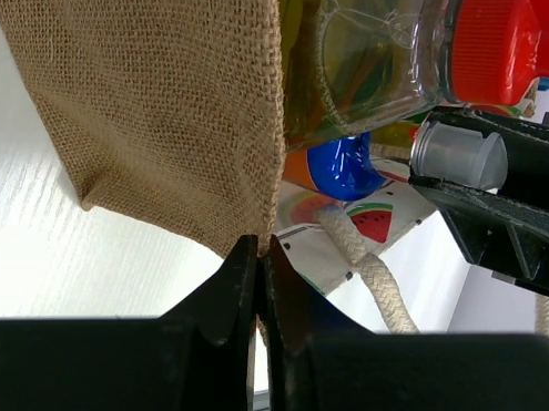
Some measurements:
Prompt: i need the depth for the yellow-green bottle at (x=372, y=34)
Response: Approximately 0.088 m.

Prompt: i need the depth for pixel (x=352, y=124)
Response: Approximately 0.104 m.

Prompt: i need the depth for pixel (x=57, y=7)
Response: Approximately 0.146 m.

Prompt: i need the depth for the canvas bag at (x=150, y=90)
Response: Approximately 0.131 m.

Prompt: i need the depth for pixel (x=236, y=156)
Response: Approximately 0.119 m.

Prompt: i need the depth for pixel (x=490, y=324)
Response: Approximately 0.817 m.

